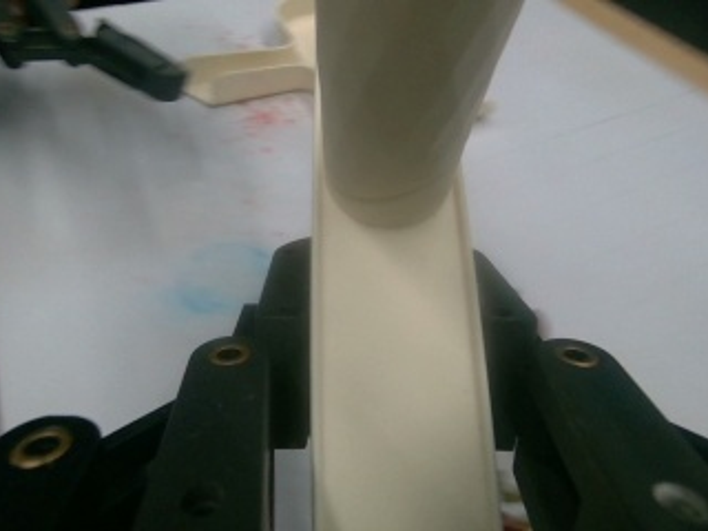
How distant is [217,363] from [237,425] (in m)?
0.01

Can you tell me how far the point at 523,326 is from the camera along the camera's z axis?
8.2cm

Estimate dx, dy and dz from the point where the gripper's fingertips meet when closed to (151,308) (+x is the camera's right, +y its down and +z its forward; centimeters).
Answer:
(-9.8, 1.3, 10.5)

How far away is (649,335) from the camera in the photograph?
0.777 feet

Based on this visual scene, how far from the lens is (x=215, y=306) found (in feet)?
0.73

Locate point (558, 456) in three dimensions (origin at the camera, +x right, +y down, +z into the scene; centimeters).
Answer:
(2.7, 2.5, 6.4)

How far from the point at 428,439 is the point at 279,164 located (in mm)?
238

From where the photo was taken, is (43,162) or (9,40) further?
(43,162)

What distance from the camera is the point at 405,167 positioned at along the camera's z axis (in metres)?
0.08

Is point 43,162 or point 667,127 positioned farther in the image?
point 667,127

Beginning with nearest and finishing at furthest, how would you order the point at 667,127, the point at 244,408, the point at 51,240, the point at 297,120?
1. the point at 244,408
2. the point at 51,240
3. the point at 297,120
4. the point at 667,127

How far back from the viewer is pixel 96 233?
240 mm

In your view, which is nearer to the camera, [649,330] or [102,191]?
[649,330]

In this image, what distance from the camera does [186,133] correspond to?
29.5 cm

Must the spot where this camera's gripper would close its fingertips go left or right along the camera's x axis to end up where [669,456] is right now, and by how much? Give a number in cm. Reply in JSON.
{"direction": "right", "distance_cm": 3.1}

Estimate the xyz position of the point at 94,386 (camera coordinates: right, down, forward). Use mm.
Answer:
(-107, 49, 192)

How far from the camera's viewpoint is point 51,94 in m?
0.31

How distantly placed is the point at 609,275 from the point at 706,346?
0.174 feet

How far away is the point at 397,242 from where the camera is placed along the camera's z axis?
0.09m

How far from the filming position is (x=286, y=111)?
31.8 centimetres

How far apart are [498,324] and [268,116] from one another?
0.878 feet

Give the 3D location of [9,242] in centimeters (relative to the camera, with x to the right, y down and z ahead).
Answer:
(-17.2, -1.2, 23.2)

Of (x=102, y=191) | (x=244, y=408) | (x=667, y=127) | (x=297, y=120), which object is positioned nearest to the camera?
(x=244, y=408)

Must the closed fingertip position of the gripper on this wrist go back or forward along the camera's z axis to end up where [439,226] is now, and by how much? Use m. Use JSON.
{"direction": "back", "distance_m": 0.021}

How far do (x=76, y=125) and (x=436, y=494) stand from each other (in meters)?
0.31

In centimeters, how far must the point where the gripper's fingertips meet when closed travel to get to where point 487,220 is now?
17.9

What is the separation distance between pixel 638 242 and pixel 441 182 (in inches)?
9.35
